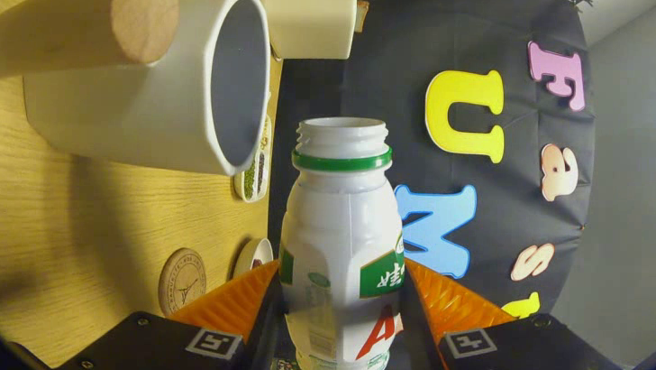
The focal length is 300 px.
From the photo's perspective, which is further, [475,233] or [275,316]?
[475,233]

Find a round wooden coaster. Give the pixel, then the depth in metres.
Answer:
(182,280), 0.274 metres

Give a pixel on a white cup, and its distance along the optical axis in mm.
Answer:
(159, 90), 83 mm

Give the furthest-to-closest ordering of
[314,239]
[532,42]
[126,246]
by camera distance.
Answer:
[532,42] → [126,246] → [314,239]

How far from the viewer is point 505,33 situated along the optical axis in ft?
2.839

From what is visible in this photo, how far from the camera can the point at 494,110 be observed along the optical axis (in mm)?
900

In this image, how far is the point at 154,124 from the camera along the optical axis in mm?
91

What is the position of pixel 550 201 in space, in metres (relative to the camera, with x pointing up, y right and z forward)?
(-0.112, 0.880, 0.943)

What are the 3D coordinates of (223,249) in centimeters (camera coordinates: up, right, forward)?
(-11.7, -16.1, 42.7)

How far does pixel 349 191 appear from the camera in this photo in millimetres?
105

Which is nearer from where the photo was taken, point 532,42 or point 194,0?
point 194,0

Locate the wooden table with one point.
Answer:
(32, 217)

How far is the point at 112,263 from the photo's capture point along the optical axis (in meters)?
0.170

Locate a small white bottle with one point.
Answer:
(343, 235)

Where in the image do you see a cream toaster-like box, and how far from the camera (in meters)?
(310,11), 0.423 meters

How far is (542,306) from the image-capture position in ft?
3.273

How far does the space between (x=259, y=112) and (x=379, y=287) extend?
0.125 metres

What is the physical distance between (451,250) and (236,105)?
37.44 inches

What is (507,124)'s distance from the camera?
0.907 m

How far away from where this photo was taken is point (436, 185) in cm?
90.4

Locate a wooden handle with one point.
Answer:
(77,23)

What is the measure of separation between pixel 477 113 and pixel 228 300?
1017 millimetres

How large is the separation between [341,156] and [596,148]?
1.514m
